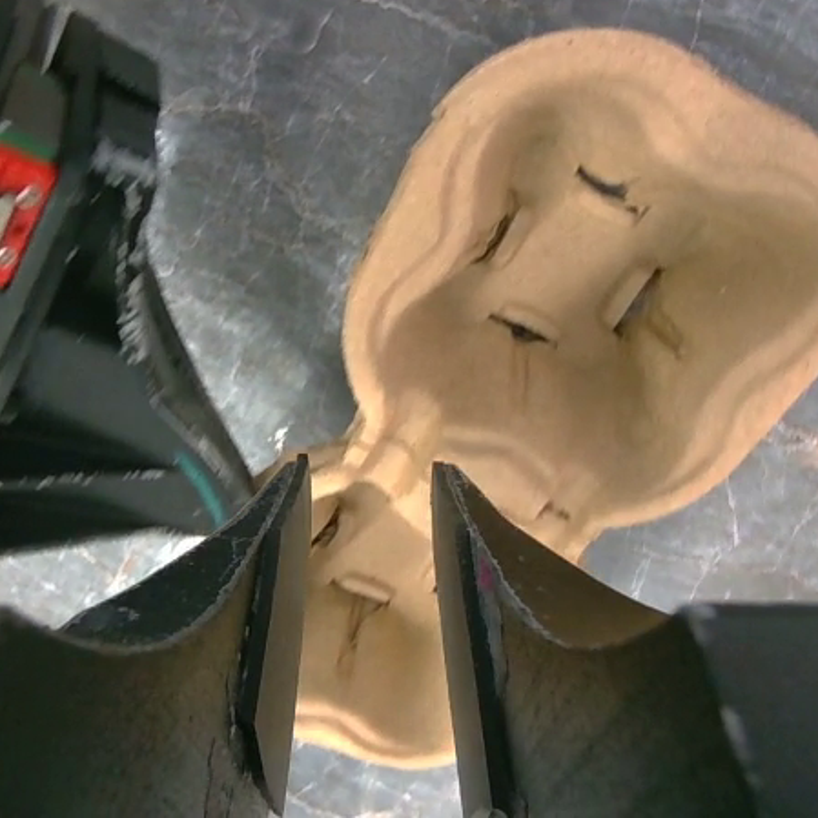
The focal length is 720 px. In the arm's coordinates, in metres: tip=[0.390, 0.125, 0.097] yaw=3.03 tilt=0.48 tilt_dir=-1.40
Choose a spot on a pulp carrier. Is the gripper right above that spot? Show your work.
Pulp carrier: at (629, 235)
Going straight down, the gripper lands at: (387, 422)
Offset right in the picture ~ 0.060 m
Offset up in the picture ~ 0.039 m
Picture right, in the arm's axes = (cos(yaw), sin(yaw)) = (cos(3.03), sin(3.03)) = (-0.994, 0.111)
Picture up, in the arm's axes = (-sin(yaw), cos(yaw)) = (-0.111, -0.994)
Move = offset right * picture right + offset up * picture up = 0.060 * (-0.994, 0.111) + 0.039 * (-0.111, -0.994) = (-0.064, -0.032) m
New position = tip + move = (0.390, 0.125) + (-0.064, -0.032) = (0.326, 0.093) m
Distance to move = sqrt((-0.064)**2 + (-0.032)**2) = 0.072 m
Lined up (within 0.02 m)? 0.072 >= 0.02, so no
